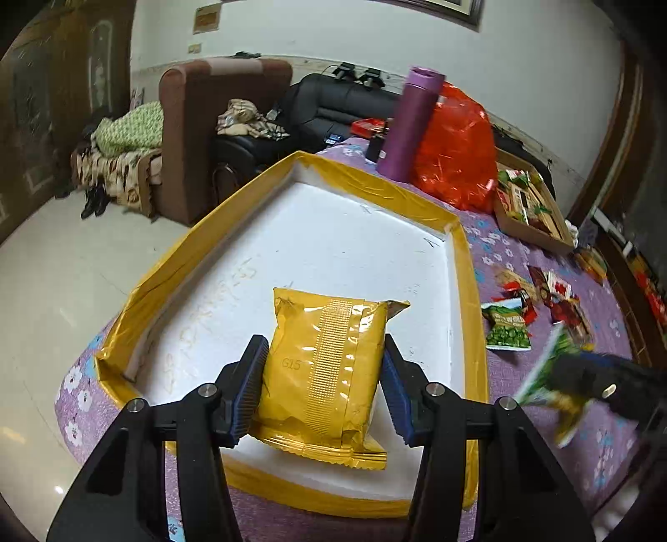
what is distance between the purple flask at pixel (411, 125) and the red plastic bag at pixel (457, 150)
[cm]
Best guess: 9.6 cm.
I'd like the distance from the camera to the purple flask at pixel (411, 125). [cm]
Approximately 35.5 cm.
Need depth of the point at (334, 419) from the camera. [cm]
That's 8.8 cm.
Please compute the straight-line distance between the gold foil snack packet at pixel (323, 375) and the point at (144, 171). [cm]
I'd say 155.0 cm.
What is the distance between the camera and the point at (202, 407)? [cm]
Approximately 6.5 cm.
